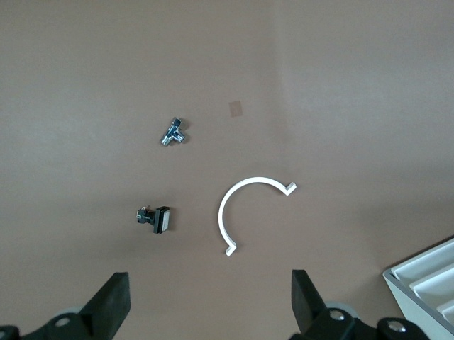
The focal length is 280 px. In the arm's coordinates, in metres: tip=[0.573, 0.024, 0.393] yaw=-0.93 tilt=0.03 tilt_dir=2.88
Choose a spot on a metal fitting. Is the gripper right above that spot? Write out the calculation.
Metal fitting: pixel (174, 134)
Spot straight below the gripper: (229, 182)
Gap right in the image ≈ -0.105 m
Gap up in the image ≈ 0.100 m
Image right, in the arm's axes = (cos(yaw), sin(yaw)) = (cos(-0.93), sin(-0.93)) = (0.598, -0.802)
Image up, in the arm's axes = (-sin(yaw), cos(yaw)) = (0.802, 0.598)
Move = gap right × image right + gap up × image up = -0.105 × (0.598, -0.802) + 0.100 × (0.802, 0.598) = (0.017, 0.144) m
Goal = tip + move = (0.573, 0.024) + (0.017, 0.144) = (0.590, 0.168) m
Distance to move = √(0.017² + 0.144²) = 0.145 m
Lined up (within 0.02 m)? 0.145 ≥ 0.02, so no
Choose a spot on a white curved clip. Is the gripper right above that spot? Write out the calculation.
White curved clip: pixel (287, 190)
Spot straight below the gripper: (229, 182)
Gap right in the image ≈ 0.115 m
Gap up in the image ≈ -0.017 m
Image right, in the arm's axes = (cos(yaw), sin(yaw)) = (cos(-0.93), sin(-0.93)) = (0.598, -0.802)
Image up, in the arm's axes = (-sin(yaw), cos(yaw)) = (0.802, 0.598)
Move = gap right × image right + gap up × image up = 0.115 × (0.598, -0.802) + (-0.017) × (0.802, 0.598) = (0.055, -0.102) m
Goal = tip + move = (0.573, 0.024) + (0.055, -0.102) = (0.628, -0.078) m
Distance to move = √(0.055² + (-0.102)²) = 0.116 m
Lined up (within 0.02 m)? 0.116 ≥ 0.02, so no
